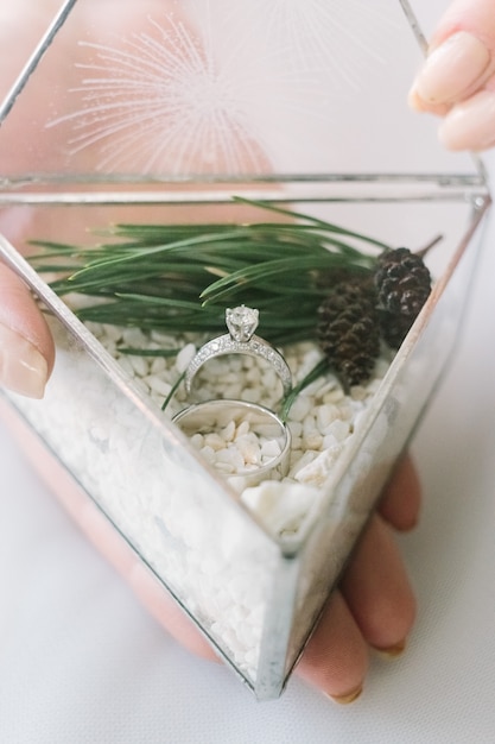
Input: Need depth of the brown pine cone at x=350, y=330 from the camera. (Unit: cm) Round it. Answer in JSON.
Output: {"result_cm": 24}
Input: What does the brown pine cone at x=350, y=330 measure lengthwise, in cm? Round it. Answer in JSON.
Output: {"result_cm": 2}
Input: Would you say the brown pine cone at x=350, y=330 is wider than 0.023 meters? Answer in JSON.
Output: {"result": false}
